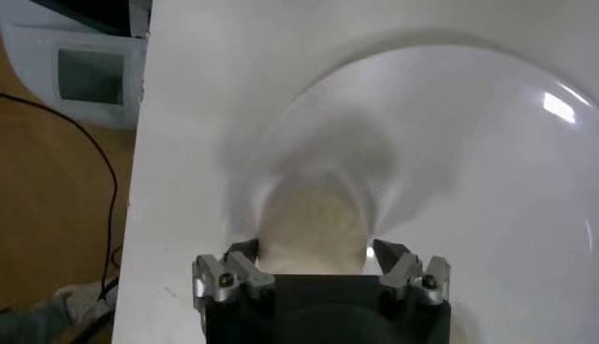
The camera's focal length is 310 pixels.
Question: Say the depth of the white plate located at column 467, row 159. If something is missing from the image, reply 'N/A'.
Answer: 236 millimeters

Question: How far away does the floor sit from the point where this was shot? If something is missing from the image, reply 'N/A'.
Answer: 1001 millimeters

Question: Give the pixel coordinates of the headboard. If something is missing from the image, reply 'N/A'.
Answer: N/A

